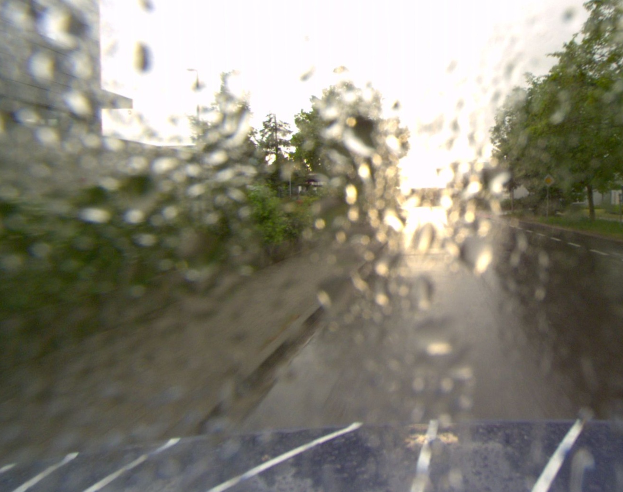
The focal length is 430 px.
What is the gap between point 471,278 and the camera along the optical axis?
8.38 metres

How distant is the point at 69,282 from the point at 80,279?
0.13 metres

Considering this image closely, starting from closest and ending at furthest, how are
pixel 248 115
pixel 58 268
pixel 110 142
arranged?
pixel 58 268 < pixel 248 115 < pixel 110 142

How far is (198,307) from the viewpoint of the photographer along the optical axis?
7239 millimetres

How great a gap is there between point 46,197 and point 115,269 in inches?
505

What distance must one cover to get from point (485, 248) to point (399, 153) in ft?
68.0

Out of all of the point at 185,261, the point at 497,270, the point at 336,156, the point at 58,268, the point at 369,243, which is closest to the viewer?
the point at 58,268

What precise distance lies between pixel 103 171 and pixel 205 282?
13573mm

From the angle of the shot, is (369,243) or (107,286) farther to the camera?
(369,243)

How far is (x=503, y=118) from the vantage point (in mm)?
18256

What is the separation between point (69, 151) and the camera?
58.5ft

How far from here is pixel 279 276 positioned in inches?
380

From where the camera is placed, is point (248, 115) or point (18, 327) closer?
point (18, 327)

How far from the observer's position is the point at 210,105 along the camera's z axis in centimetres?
1516

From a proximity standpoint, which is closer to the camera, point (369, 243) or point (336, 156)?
point (369, 243)

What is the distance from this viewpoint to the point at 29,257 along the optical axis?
490cm

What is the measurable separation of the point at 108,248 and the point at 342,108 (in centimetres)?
2782

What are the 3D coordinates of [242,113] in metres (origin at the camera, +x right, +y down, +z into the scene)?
(-2.06, -4.35, 15.00)

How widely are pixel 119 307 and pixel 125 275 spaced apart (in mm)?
377

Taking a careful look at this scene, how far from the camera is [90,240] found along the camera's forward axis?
5.73 meters

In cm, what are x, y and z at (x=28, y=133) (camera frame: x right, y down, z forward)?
(-838, -364, 1637)

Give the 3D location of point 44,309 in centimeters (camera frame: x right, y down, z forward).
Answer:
(-230, 54, 492)

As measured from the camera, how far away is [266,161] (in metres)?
57.8
